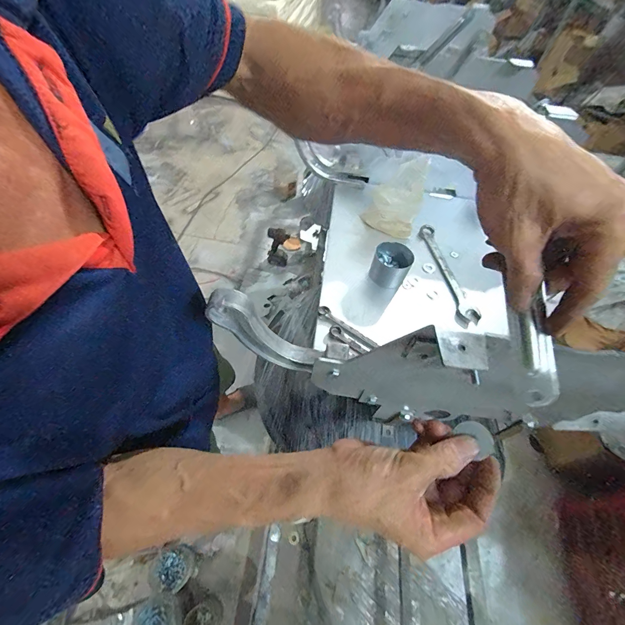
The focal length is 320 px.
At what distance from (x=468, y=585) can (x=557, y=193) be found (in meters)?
0.82

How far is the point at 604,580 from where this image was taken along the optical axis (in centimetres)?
110.5

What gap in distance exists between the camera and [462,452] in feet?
0.81

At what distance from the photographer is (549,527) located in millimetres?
1248

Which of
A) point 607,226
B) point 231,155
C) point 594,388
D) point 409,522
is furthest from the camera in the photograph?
point 231,155

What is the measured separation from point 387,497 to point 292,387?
635 millimetres

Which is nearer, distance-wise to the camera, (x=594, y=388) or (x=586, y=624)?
(x=594, y=388)

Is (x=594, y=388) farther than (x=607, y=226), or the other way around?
(x=594, y=388)

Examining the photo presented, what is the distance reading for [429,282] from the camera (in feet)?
1.87

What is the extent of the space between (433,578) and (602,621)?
56.3 centimetres

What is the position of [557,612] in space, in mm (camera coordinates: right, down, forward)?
(885, 1086, 1163)

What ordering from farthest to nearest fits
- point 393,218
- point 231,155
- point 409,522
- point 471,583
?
1. point 231,155
2. point 471,583
3. point 393,218
4. point 409,522

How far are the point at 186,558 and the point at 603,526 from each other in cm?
145.0

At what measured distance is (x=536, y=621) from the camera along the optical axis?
114.0 centimetres

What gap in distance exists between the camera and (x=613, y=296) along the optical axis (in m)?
1.31

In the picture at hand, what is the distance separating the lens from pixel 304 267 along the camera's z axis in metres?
1.92

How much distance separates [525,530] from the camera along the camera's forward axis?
1.30 metres

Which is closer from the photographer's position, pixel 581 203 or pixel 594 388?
pixel 581 203

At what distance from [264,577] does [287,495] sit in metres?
0.56

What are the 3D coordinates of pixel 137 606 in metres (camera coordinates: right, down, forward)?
(-0.546, 0.915, 1.002)

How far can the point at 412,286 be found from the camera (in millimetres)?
567

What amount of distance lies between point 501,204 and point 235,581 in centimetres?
140.1

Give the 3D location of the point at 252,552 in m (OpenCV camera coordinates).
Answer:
(-0.225, 0.893, 1.199)
